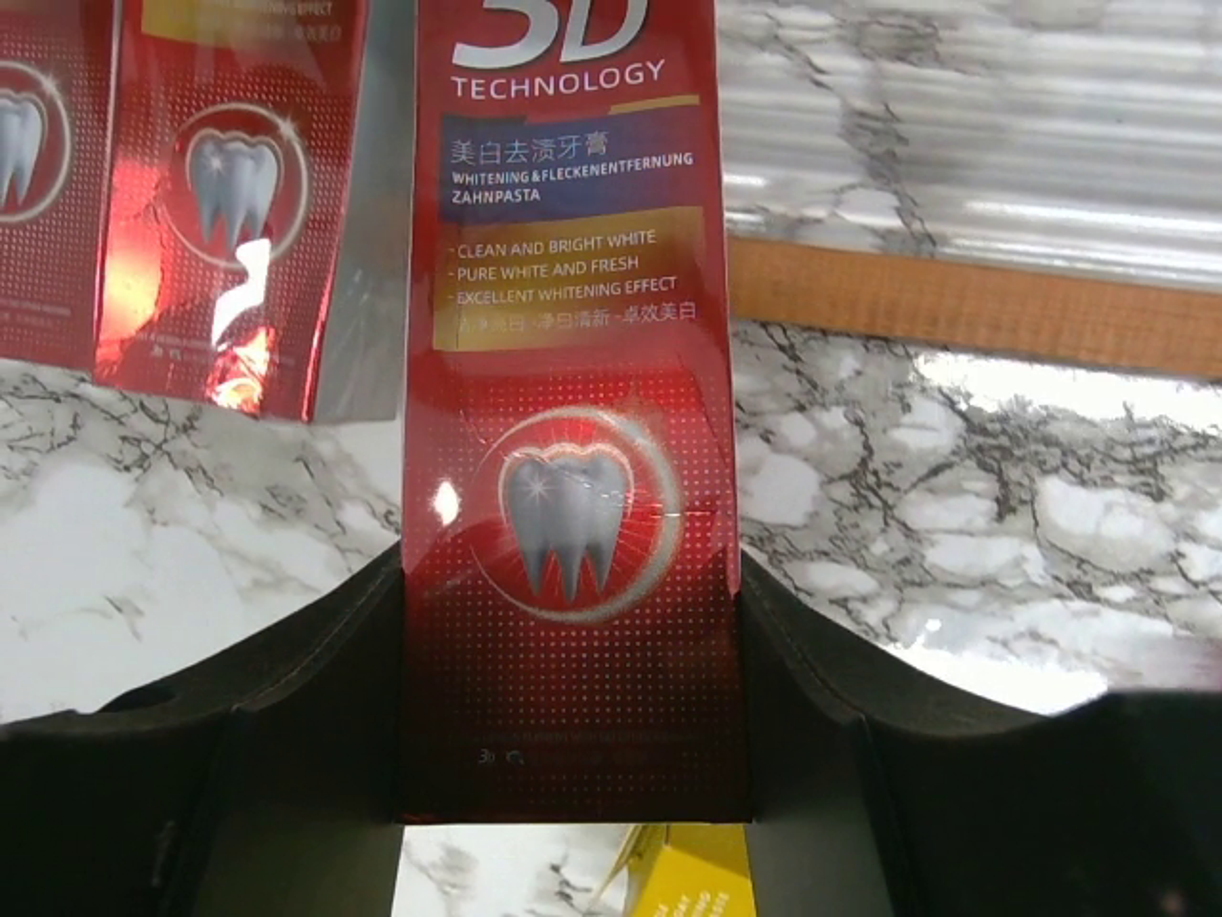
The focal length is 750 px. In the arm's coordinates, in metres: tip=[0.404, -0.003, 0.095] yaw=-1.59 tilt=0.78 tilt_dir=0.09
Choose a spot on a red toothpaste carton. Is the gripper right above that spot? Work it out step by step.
Red toothpaste carton: at (569, 524)
Spot straight below the gripper: (584, 561)
Error right in the image ≈ 0.002 m
Error up in the image ≈ 0.012 m
Image right, in the arm's axes = (cos(yaw), sin(yaw)) = (cos(-1.59), sin(-1.59)) = (-0.019, -1.000)
Image up, in the arm's axes = (-sin(yaw), cos(yaw)) = (1.000, -0.019)
Move = error right · image right + error up · image up = 0.002 · (-0.019, -1.000) + 0.012 · (1.000, -0.019) = (0.012, -0.002) m
New position = tip + move = (0.404, -0.003) + (0.012, -0.002) = (0.416, -0.005) m
Length of the move = √(0.012² + (-0.002)²) = 0.012 m
Lined up (within 0.02 m)? 0.012 < 0.02, so yes
